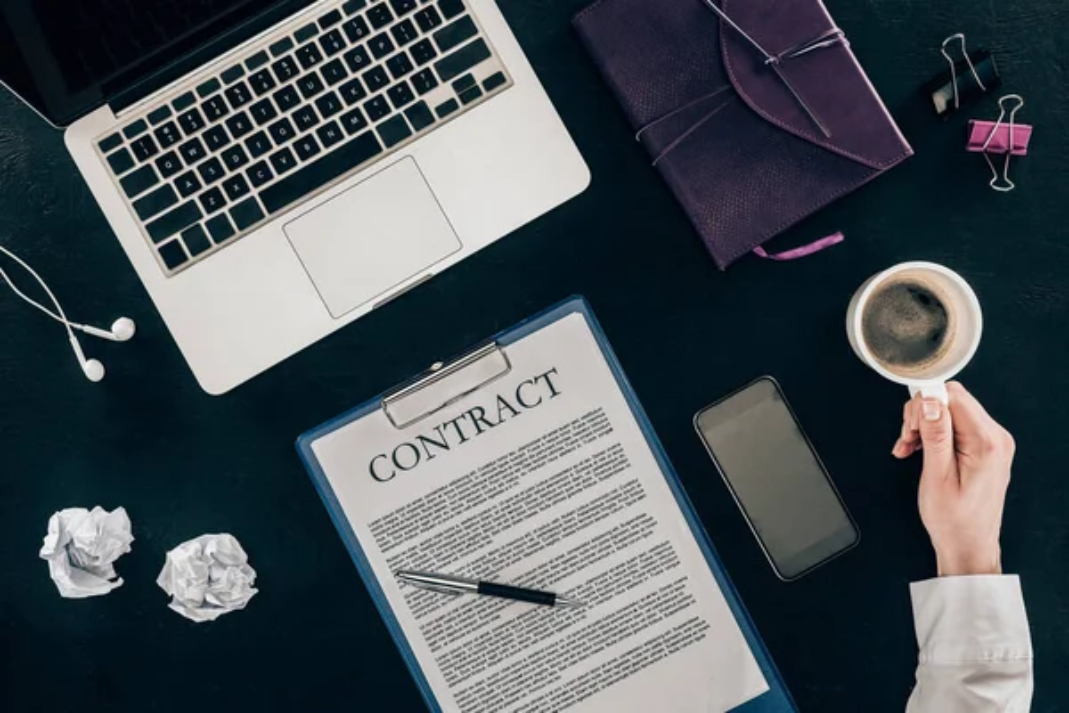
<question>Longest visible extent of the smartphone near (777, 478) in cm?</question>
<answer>13.5 centimeters</answer>
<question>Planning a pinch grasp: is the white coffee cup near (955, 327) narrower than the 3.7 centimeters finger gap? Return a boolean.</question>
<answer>false</answer>
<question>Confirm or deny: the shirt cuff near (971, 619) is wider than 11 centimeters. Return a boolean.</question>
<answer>false</answer>
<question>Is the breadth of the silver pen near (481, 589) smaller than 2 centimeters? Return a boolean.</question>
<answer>true</answer>
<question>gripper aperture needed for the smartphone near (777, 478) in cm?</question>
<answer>6.6 centimeters</answer>
